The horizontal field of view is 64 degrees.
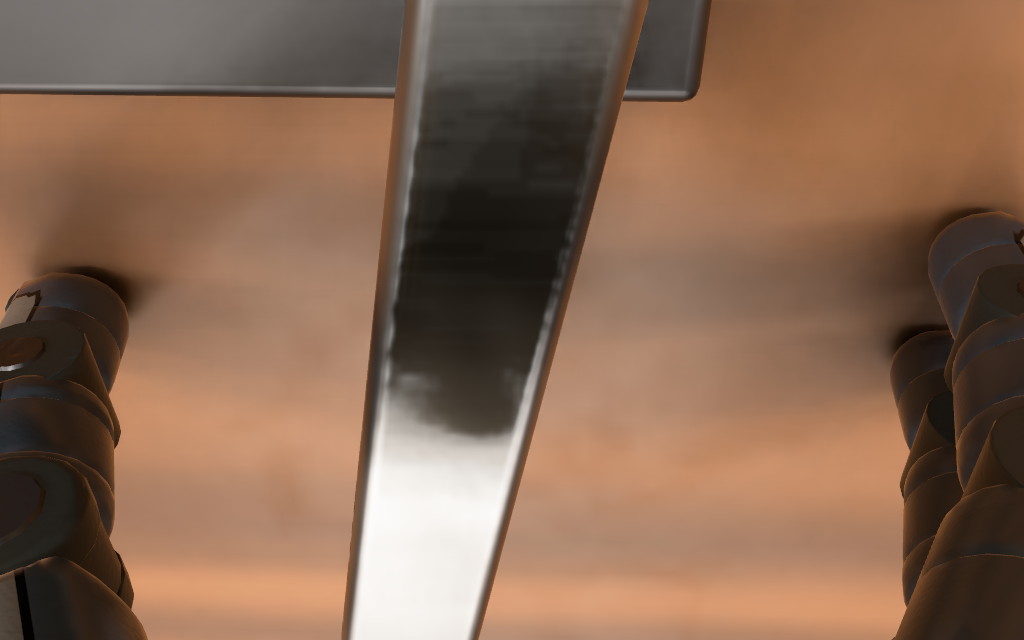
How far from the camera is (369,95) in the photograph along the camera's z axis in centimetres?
9.2

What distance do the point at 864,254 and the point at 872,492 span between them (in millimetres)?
50

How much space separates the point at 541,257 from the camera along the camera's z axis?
6.3cm

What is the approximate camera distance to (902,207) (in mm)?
111

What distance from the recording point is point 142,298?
12.2 centimetres

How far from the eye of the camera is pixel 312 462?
141 millimetres

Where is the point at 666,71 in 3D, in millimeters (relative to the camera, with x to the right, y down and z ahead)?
(17, -27, 89)

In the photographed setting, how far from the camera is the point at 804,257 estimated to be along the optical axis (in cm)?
11.6

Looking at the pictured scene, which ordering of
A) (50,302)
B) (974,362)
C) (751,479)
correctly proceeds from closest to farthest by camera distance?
(974,362) < (50,302) < (751,479)

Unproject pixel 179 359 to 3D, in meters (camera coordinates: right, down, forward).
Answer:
(-0.053, 0.006, 0.129)

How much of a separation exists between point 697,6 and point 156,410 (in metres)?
0.105

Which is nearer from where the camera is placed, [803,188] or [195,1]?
[195,1]

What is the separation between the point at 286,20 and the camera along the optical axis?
0.284ft

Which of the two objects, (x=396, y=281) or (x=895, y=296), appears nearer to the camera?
(x=396, y=281)

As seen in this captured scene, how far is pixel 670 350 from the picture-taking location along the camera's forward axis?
0.126 metres

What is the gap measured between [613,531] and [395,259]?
0.101 metres

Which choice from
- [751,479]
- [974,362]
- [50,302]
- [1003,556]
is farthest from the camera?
[751,479]

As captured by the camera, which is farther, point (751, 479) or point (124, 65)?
point (751, 479)

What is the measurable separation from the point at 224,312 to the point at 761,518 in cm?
9.9

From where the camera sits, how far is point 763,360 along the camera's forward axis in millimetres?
126

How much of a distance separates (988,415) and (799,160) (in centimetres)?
4.3

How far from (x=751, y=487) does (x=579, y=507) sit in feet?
0.100

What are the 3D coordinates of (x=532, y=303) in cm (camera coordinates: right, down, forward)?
(0.2, -0.1, 6.6)
